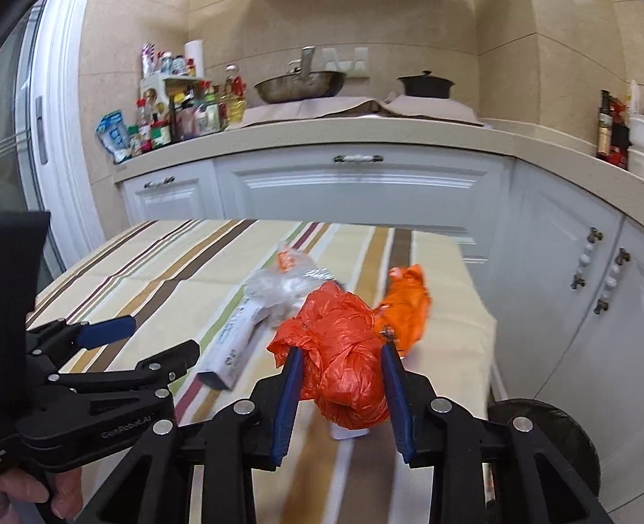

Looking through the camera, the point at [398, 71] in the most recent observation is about 946 mm away.
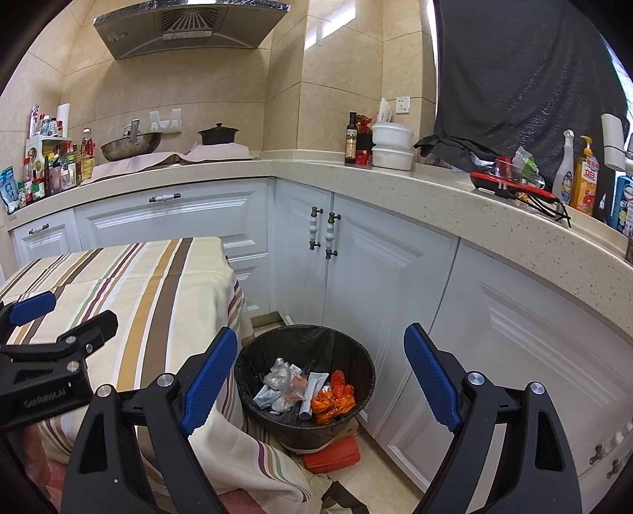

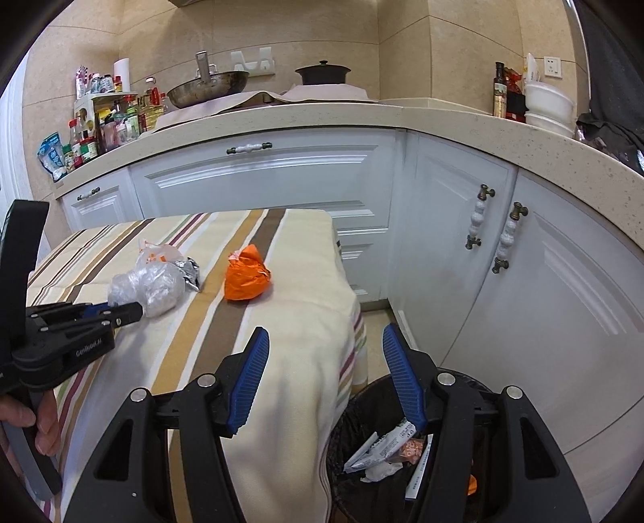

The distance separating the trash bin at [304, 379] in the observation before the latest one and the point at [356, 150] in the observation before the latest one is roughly 904 mm.
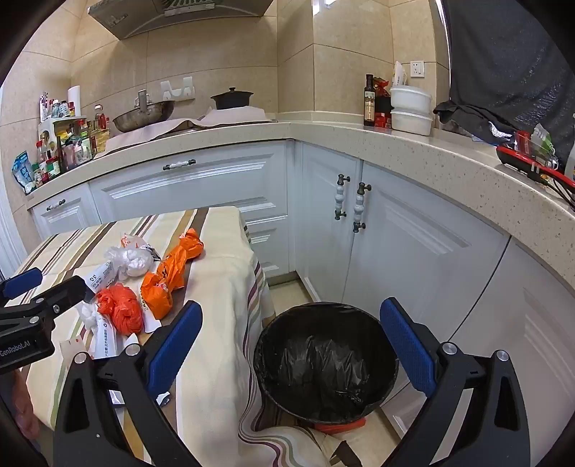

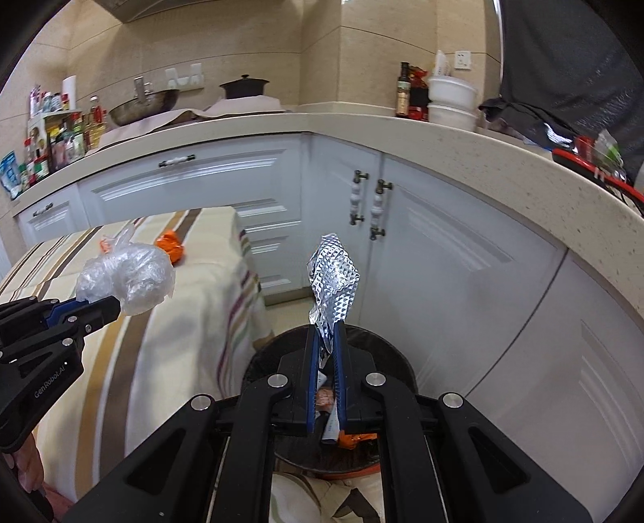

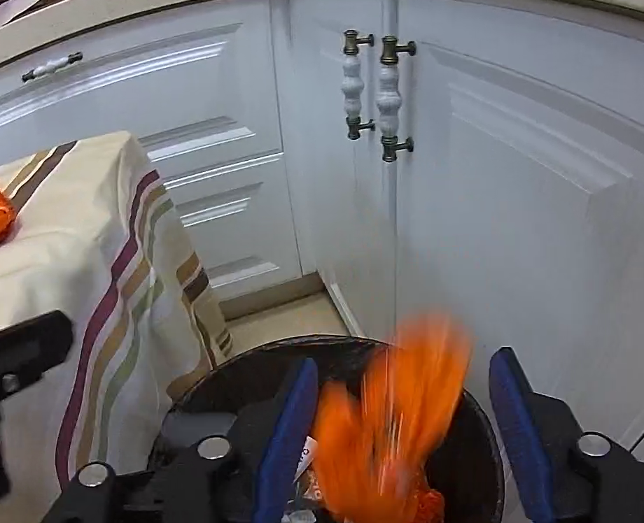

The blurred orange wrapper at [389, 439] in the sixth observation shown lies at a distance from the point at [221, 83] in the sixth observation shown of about 696 mm.
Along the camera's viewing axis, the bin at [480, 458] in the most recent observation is 284 mm out.
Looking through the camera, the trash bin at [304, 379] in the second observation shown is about 486 mm away.
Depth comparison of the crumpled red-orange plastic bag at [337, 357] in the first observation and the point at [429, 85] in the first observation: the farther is the point at [429, 85] in the first observation.
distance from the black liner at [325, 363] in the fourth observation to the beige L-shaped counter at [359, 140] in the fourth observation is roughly 480 mm
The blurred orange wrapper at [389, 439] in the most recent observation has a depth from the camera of 154 mm.
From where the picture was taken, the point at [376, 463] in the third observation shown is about 279 mm away.
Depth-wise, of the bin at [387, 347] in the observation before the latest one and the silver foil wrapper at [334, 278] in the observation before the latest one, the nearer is the silver foil wrapper.
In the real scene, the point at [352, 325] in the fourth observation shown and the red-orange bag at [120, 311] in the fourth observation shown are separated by 438 mm, point to point.
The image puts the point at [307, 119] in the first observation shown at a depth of 604 mm.
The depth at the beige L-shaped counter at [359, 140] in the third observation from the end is 386 mm.
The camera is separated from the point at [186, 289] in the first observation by 327 mm.
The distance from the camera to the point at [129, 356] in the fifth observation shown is 171 mm.
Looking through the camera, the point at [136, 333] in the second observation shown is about 238 mm away.
